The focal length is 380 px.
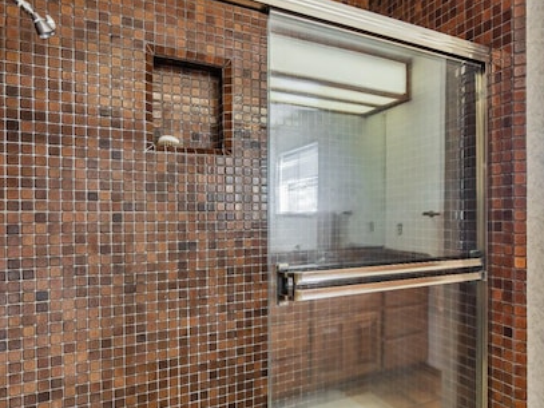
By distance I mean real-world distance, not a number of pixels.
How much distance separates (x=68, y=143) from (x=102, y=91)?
0.23m

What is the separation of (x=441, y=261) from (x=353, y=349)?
1.37 ft

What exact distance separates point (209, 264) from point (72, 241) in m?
0.50

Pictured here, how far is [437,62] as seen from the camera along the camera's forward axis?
126cm

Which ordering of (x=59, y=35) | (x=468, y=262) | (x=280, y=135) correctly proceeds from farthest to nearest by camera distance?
(x=59, y=35) > (x=468, y=262) > (x=280, y=135)

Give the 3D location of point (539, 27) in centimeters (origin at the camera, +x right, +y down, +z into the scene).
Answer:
(86, -56, 116)

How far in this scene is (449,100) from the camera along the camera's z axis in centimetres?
128

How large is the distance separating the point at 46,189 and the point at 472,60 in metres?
1.56

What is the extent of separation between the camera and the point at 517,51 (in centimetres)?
120

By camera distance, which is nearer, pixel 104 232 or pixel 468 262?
pixel 468 262

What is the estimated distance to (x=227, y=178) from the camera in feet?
5.55

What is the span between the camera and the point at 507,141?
1.20 metres

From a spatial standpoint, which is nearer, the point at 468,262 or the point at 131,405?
the point at 468,262

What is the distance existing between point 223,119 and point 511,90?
1.12 metres

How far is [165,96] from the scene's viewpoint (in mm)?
1661

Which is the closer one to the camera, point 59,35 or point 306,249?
point 306,249

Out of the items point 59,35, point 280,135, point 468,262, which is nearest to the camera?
point 280,135

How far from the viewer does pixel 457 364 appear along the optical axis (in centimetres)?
124

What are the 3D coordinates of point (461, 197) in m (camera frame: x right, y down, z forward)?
(0.67, -0.02, 1.27)

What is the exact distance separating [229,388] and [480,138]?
56.6 inches

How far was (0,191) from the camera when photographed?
4.65 ft

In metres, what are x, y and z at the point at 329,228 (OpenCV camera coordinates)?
(0.17, 0.07, 1.09)

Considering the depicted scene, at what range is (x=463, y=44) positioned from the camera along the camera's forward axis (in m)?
1.25
